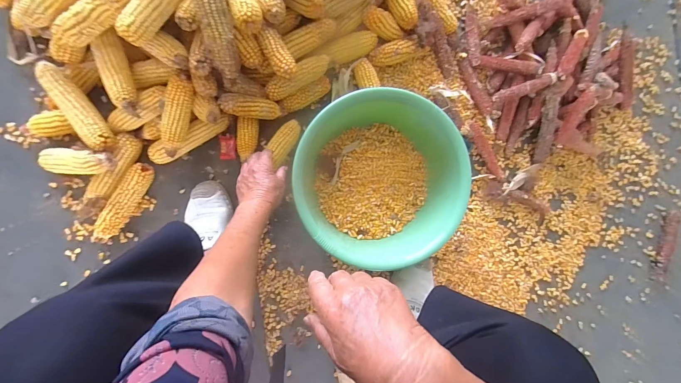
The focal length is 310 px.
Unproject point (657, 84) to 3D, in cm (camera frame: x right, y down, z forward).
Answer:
(83.0, -28.0, 80.0)

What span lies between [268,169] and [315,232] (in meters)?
0.146

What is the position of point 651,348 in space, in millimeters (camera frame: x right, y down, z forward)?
(836, 423, 820)

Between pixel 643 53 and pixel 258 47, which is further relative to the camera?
pixel 643 53

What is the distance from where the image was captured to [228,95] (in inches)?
23.63

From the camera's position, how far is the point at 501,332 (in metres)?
0.355

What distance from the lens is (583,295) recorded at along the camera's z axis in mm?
796

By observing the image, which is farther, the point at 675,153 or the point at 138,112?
the point at 675,153

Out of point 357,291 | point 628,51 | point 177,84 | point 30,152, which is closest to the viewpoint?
point 357,291

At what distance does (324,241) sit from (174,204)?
0.349 metres

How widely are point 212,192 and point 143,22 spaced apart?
12.33 inches

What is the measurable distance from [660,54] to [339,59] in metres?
0.847

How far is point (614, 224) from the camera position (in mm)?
796

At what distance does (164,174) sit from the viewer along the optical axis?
0.655m

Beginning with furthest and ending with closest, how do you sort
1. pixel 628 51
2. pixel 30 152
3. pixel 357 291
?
pixel 628 51 → pixel 30 152 → pixel 357 291

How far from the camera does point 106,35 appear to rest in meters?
0.543

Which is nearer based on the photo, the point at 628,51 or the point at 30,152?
the point at 30,152

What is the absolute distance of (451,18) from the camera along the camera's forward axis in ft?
2.269

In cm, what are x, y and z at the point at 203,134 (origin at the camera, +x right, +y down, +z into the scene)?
(-28.6, -12.0, 63.8)

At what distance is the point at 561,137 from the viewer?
2.352 feet

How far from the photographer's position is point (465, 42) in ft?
2.336

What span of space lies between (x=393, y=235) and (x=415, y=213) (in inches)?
2.91

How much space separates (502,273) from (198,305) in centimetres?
72.4
